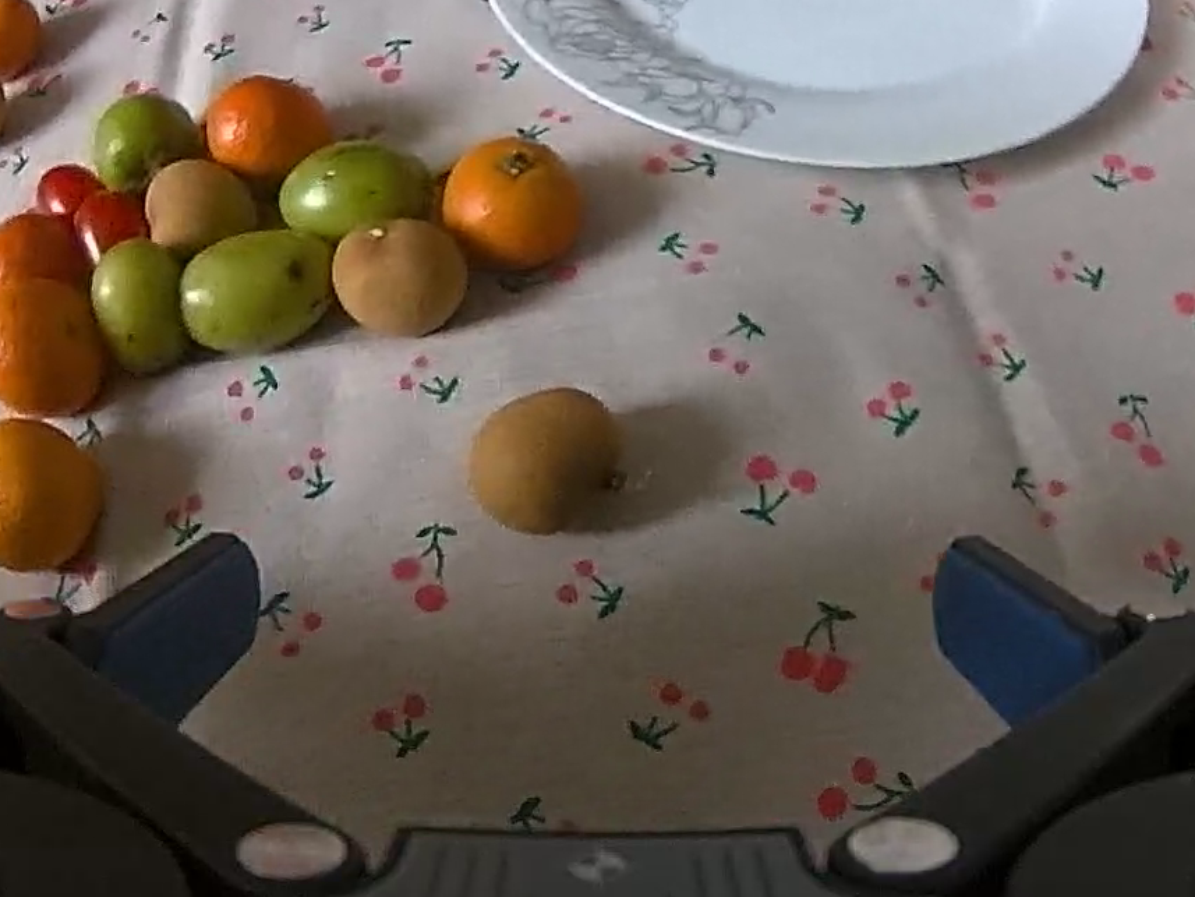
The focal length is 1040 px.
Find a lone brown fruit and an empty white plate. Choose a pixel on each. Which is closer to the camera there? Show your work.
Lone brown fruit: pixel (544, 461), depth ≈ 19.1 cm
Empty white plate: pixel (1071, 21), depth ≈ 27.4 cm
Compare the depths: 19.1 < 27.4
Closer: lone brown fruit
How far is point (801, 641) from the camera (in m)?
0.187
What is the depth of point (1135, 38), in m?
0.262
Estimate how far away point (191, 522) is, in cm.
21.1
